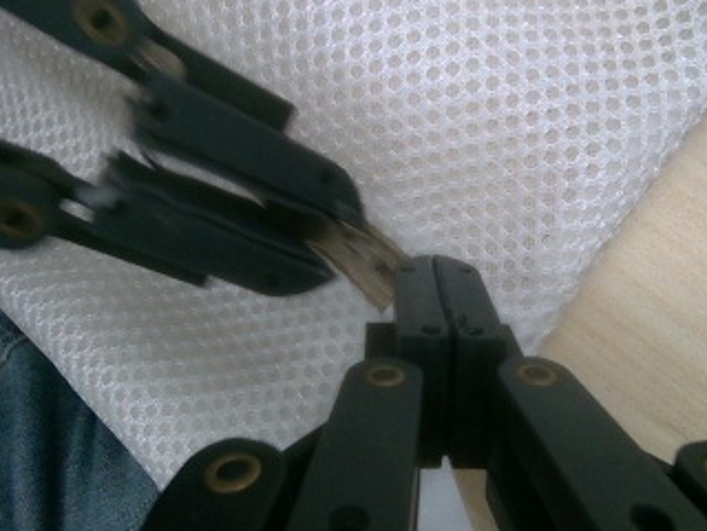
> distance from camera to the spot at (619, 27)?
It's about 3.9 inches away.
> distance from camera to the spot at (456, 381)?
It's about 2.5 inches away.
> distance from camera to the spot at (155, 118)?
It's about 2.7 inches away.
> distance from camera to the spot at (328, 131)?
It's about 4.5 inches away.
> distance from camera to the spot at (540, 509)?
It's about 2.0 inches away.
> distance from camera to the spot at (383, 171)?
It's about 4.4 inches away.
